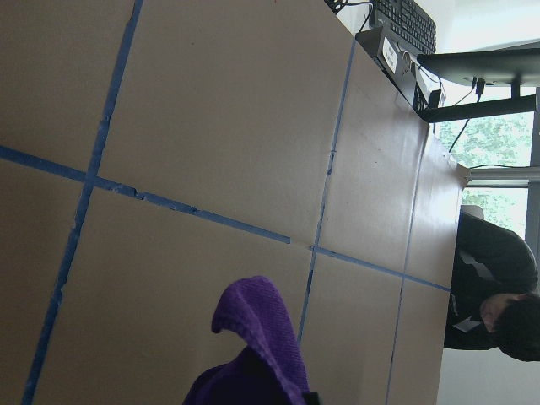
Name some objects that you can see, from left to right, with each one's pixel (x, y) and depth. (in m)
black keyboard: [409, 22], 1.116 m
black computer monitor: [515, 68], 0.834 m

